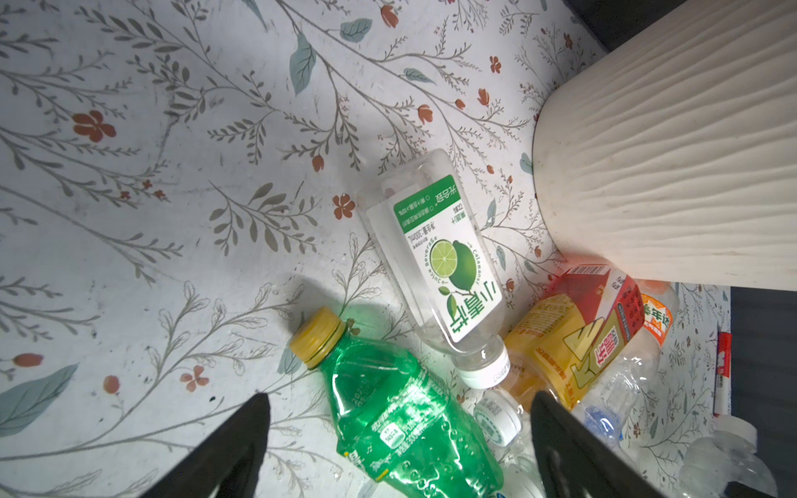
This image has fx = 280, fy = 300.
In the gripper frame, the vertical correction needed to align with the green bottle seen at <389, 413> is 6 cm down.
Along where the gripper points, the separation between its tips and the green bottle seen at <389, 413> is 4 cm.
